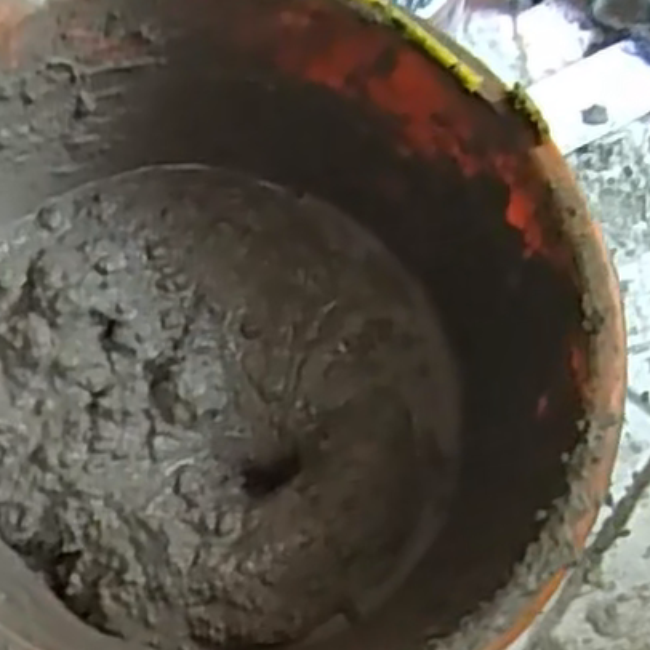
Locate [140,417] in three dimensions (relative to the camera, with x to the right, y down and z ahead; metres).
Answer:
(-0.077, 0.038, 0.452)

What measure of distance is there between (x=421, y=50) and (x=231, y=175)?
126 millimetres

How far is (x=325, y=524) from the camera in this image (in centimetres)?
45.0

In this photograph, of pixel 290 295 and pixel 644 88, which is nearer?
pixel 290 295

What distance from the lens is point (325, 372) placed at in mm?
489

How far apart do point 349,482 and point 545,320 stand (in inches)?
4.30

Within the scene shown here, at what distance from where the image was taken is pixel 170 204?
1.626 feet

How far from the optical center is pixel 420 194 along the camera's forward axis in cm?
46.0

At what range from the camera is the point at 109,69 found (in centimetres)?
44.8

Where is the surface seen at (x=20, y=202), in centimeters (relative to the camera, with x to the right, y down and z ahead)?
(-13.1, -5.2, 47.0)

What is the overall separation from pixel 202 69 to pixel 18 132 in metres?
0.079

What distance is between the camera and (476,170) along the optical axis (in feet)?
1.412

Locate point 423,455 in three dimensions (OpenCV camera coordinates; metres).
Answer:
(0.042, 0.055, 0.462)

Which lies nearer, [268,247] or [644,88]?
[268,247]

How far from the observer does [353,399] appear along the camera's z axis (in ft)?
1.586

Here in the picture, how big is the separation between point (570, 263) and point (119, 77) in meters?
0.200

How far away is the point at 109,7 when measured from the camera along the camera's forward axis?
422mm

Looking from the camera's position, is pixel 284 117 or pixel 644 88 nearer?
pixel 284 117

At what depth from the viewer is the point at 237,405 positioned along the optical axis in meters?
0.476

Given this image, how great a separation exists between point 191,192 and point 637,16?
309 mm

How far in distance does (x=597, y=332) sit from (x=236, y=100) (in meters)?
0.186
